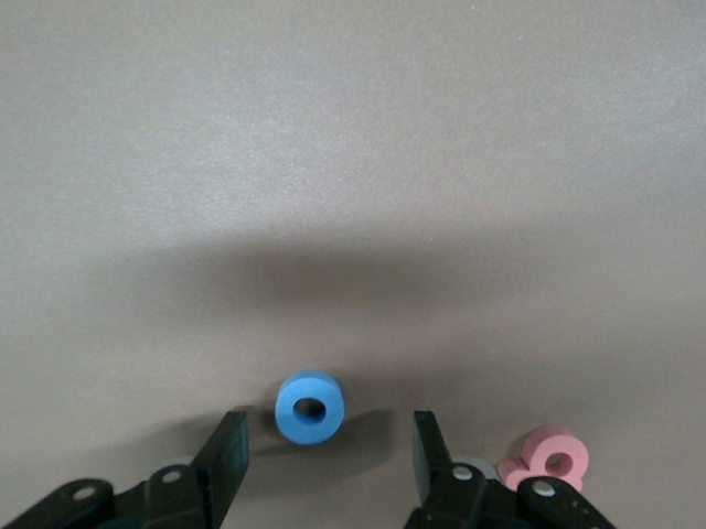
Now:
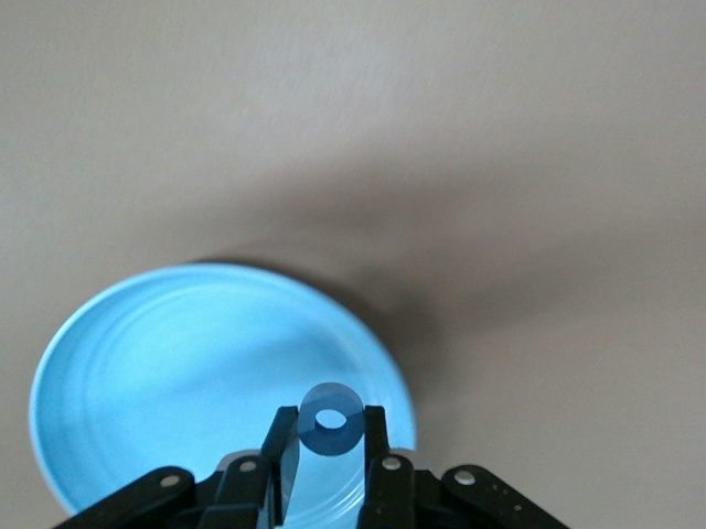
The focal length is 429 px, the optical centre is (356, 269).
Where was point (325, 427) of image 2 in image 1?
moved
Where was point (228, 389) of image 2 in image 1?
out of view
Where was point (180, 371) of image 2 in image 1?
out of view
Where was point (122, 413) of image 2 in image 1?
out of view
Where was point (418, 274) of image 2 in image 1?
out of view
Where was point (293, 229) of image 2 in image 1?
out of view
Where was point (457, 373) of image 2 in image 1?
out of view
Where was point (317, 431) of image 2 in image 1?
moved
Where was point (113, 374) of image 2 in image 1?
out of view
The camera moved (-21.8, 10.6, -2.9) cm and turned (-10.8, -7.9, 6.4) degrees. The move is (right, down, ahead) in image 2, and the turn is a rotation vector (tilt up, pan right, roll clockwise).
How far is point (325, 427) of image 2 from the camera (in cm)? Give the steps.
In image 1: it moved, so can't triangulate
Estimated depth: about 15.1 cm
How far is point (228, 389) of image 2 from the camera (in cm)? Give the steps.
In image 1: out of view, so can't triangulate
Estimated depth: about 22.9 cm
